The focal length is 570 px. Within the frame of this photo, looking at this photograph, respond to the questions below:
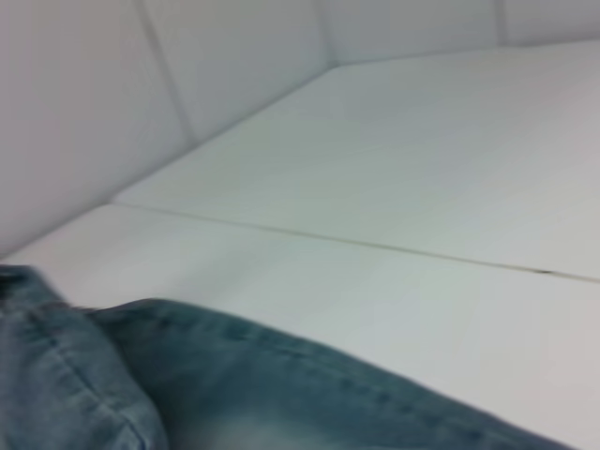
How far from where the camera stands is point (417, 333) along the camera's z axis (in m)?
0.430

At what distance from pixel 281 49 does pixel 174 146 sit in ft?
1.052

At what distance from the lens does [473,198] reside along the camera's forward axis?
58.7 cm

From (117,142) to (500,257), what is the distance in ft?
2.151

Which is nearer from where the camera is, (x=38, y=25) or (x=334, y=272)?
(x=334, y=272)

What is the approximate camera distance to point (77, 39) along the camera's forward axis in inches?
33.31

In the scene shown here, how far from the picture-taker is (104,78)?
2.903ft

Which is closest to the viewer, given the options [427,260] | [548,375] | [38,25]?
[548,375]

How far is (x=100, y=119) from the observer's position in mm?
889

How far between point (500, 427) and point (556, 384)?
50mm

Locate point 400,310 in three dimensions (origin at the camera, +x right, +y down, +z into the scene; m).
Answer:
(0.077, 0.069, 0.461)

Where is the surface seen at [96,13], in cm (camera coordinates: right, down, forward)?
(-31.5, -31.9, 86.0)

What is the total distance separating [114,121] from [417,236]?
1.872ft

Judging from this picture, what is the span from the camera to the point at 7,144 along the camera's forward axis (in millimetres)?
797

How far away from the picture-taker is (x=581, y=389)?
337 millimetres

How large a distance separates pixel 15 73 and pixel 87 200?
207 millimetres

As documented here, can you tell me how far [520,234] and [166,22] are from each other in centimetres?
70.1

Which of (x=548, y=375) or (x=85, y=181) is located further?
(x=85, y=181)

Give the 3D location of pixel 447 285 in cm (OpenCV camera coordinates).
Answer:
(11.8, 4.9, 47.4)

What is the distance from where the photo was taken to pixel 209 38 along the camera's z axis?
1017 mm

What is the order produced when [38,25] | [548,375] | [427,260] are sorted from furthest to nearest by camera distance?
[38,25], [427,260], [548,375]

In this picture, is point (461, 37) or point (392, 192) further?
point (461, 37)

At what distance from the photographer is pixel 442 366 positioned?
389mm
